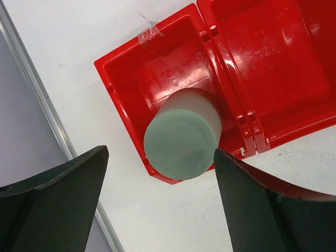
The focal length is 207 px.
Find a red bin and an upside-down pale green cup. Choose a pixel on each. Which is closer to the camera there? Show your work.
Red bin: at (131, 73), depth ≈ 28.0 cm
Upside-down pale green cup: at (182, 134), depth ≈ 16.5 cm
Compare the depths: 16.5 < 28.0
Closer: upside-down pale green cup
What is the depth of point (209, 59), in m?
0.20
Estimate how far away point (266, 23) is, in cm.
24.8
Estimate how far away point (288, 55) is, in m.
0.25
